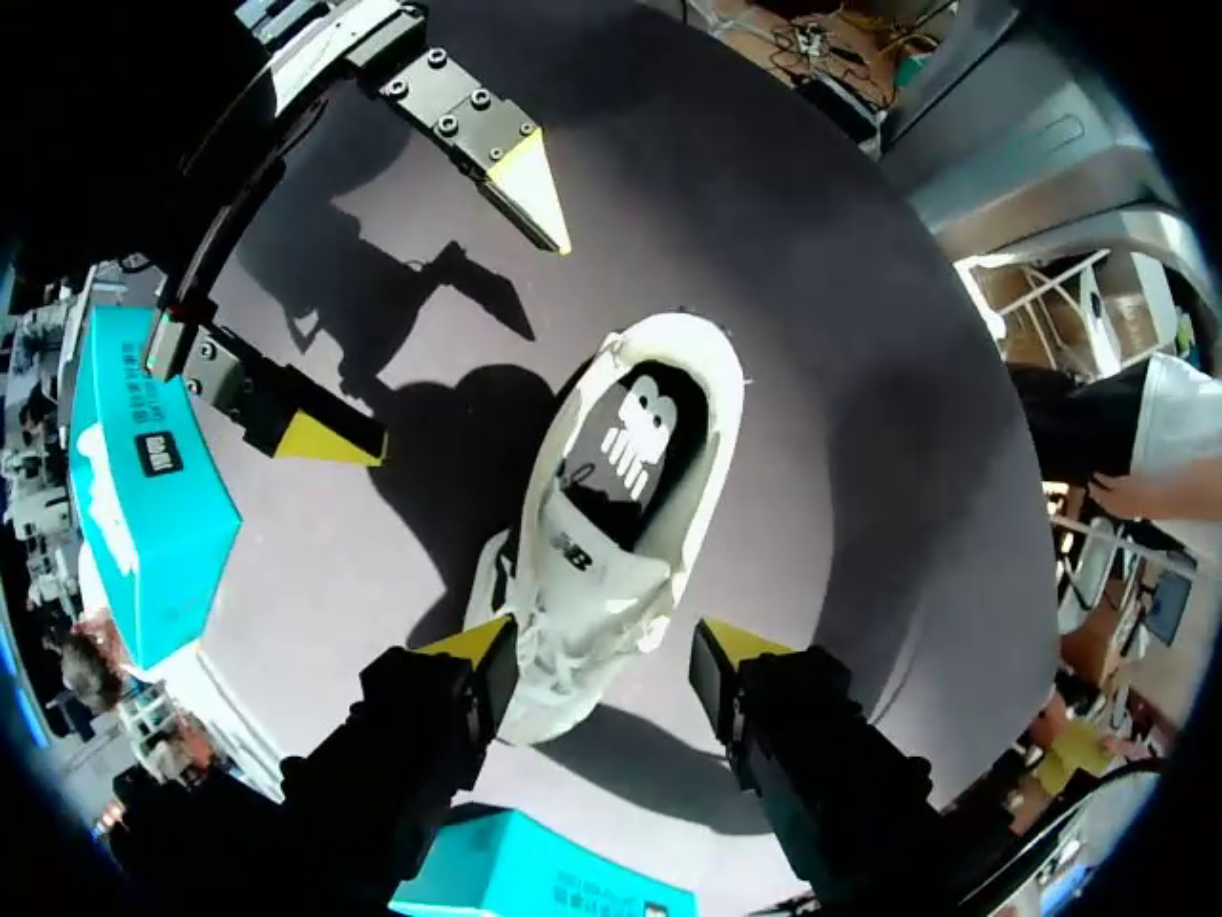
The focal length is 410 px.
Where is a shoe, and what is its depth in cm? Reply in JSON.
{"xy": [592, 572], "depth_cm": 15.3}
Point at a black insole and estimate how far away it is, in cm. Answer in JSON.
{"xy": [652, 415], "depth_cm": 20.4}
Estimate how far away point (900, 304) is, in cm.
22.3
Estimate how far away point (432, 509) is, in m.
0.263
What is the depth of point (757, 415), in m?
0.242
